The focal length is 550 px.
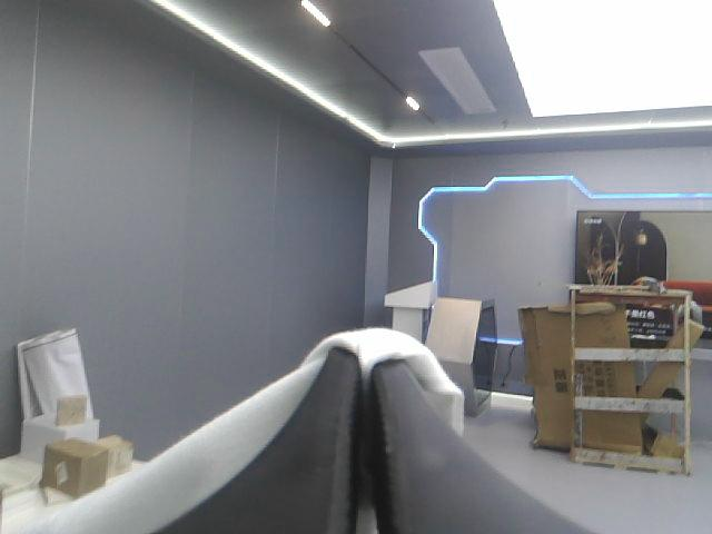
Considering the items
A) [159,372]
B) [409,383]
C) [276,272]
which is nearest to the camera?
[409,383]

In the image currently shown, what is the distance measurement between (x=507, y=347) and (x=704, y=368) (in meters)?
1.602

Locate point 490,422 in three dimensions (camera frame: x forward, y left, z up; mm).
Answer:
(4629, -1131, -1518)

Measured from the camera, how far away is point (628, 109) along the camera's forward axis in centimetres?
430.0

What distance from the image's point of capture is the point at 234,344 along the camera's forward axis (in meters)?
3.814

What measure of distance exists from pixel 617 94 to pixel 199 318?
3.280m

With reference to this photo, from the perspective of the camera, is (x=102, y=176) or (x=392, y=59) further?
(x=392, y=59)

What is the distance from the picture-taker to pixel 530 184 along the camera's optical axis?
17.435 ft

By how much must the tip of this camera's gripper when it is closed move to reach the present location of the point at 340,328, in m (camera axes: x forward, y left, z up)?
(5.303, 0.140, -0.834)

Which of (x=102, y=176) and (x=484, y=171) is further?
(x=484, y=171)

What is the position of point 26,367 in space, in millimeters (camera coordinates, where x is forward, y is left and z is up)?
(2350, 1393, -536)

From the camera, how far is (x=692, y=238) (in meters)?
4.487

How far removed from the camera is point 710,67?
3404 mm

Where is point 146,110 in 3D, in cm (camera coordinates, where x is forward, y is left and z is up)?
(300.0, 113.2, 70.9)

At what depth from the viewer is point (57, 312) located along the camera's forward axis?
99.50 inches

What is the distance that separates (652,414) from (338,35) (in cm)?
329.1

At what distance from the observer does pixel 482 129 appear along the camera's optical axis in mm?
5237

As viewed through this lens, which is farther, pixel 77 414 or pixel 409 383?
pixel 77 414

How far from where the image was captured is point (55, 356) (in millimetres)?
2403

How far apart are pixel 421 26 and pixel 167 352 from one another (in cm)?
234.9

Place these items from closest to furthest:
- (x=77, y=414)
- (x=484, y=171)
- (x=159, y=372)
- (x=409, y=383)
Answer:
1. (x=409, y=383)
2. (x=77, y=414)
3. (x=159, y=372)
4. (x=484, y=171)

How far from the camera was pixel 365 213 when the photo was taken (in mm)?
5961

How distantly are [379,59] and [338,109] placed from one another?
3.976ft

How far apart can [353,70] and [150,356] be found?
2274mm

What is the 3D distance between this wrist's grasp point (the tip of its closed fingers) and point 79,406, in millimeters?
2377

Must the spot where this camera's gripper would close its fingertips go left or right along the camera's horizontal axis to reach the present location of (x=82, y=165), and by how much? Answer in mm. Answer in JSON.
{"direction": "left", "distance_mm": 1295}

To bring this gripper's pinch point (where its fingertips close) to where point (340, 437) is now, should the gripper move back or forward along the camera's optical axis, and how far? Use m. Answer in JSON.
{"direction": "back", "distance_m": 0.040}
